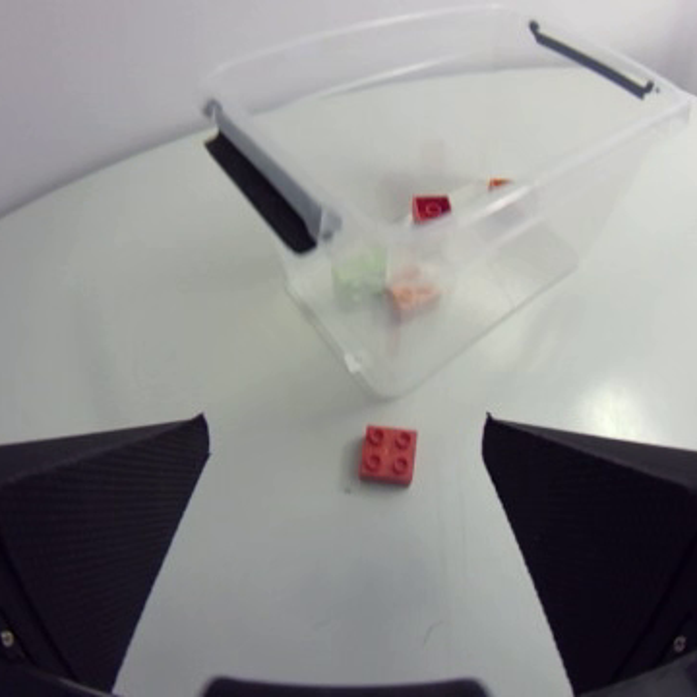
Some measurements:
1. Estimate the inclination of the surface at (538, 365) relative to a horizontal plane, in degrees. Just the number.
0
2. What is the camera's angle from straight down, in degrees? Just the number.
30
